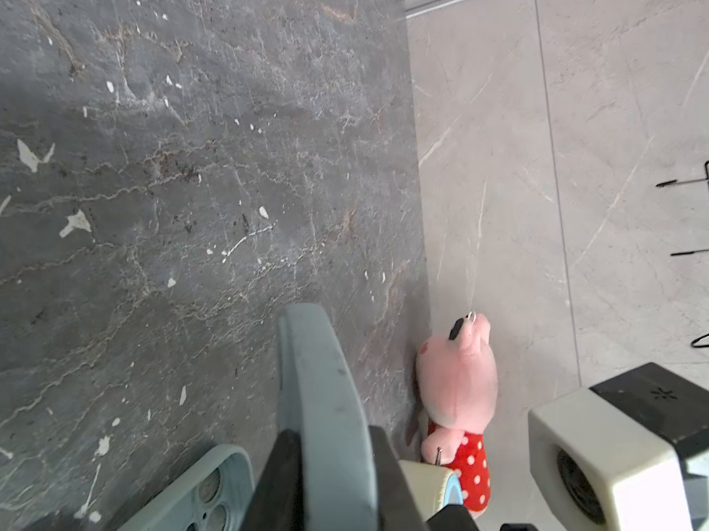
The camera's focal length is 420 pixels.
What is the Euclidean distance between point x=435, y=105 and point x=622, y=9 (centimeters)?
About 26.4 centimeters.
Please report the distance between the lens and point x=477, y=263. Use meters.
About 0.630 meters.
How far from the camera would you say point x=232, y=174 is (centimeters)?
About 21.7 centimeters.
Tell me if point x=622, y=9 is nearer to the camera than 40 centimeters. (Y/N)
N.
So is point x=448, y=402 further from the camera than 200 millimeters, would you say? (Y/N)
Y.
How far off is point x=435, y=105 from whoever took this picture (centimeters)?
About 64.5 centimeters.
